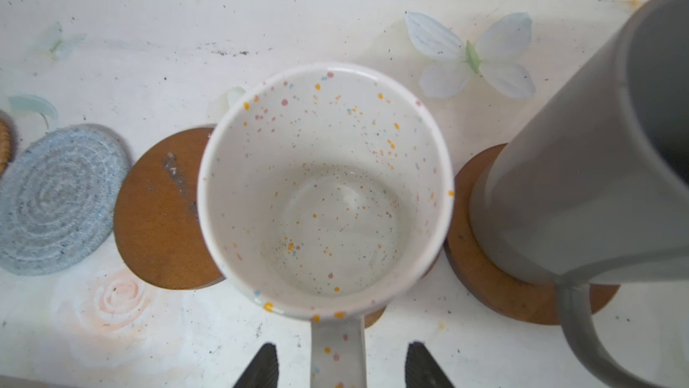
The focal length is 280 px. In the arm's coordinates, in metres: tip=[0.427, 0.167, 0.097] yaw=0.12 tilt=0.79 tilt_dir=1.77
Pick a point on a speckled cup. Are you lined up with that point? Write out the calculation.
Speckled cup: pixel (325, 192)
Going straight down, the gripper lands at: (337, 359)
Gap right in the image ~ -0.013 m
Gap up in the image ~ 0.080 m
Image right, in the arm's axes = (cos(yaw), sin(yaw)) = (cos(0.12), sin(0.12)) = (0.993, 0.120)
Image up, in the arm's axes = (-sin(yaw), cos(yaw)) = (-0.120, 0.993)
Move = gap right * image right + gap up * image up = -0.013 * (0.993, 0.120) + 0.080 * (-0.120, 0.993) = (-0.023, 0.078) m
New position = tip + move = (0.427, 0.167) + (-0.023, 0.078) = (0.404, 0.245) m
Length of the move = sqrt((-0.023)**2 + 0.078**2) = 0.081 m
Lined up (within 0.02 m)? 0.081 >= 0.02, so no
